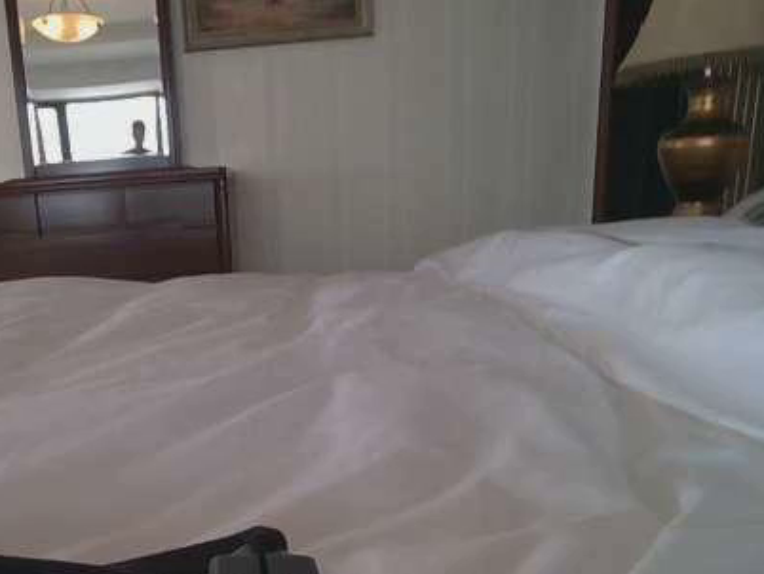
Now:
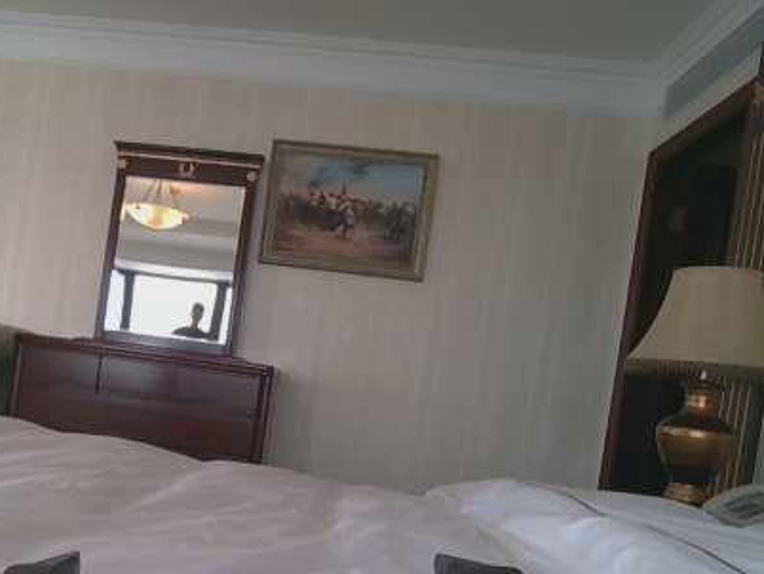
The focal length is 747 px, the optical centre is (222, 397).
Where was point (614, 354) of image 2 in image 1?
[597, 74]
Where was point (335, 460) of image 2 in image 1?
[311, 257]
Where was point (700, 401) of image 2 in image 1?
[706, 103]
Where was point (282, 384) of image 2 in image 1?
[238, 186]
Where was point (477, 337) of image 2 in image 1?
[443, 88]
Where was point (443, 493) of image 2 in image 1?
[434, 263]
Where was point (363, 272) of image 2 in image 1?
[305, 38]
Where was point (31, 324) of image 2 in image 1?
out of view
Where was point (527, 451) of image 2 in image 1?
[512, 205]
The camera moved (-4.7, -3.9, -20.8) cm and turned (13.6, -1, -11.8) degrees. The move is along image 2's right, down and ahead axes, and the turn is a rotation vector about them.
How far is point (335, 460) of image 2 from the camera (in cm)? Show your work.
In image 1: (311, 257)
Lens distortion: small
Without the rotation = (311, 257) rotated by (-13.6, 1, 11.8) degrees = (331, 457)
Disparity in x = 331 - 335 = -4 px, too small to triangulate
Estimated depth ≈ 365.4 cm
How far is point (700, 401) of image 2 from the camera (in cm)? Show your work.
In image 1: (706, 103)
Lens distortion: too large to triangulate
Estimated depth ≈ 221.7 cm
